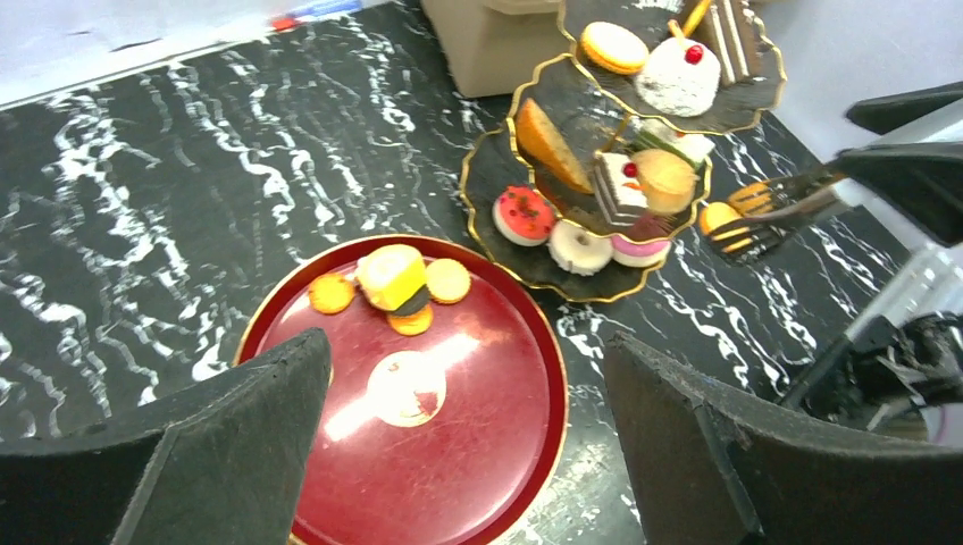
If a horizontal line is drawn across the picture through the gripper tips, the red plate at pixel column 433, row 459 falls below it.
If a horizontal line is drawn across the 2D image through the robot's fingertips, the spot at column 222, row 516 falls below it.
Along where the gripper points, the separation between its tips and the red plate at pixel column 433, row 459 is 7.4 cm.
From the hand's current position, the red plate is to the left.
